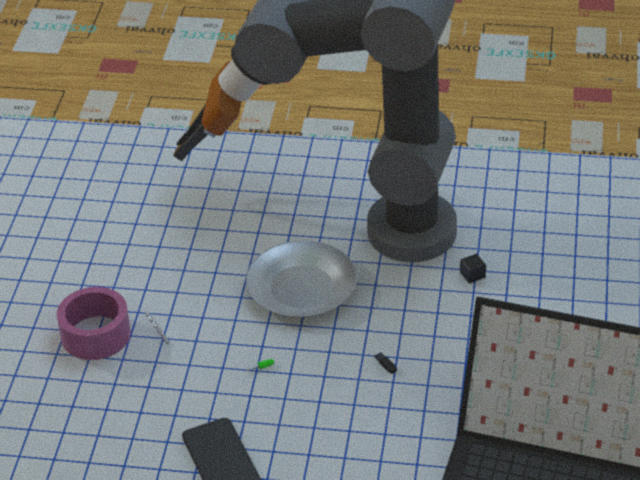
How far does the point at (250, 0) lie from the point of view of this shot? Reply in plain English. Approximately 4.08 m.
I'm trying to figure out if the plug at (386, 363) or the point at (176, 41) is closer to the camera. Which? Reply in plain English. The plug at (386, 363) is closer.
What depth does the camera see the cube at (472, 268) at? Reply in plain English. Approximately 2.41 m.
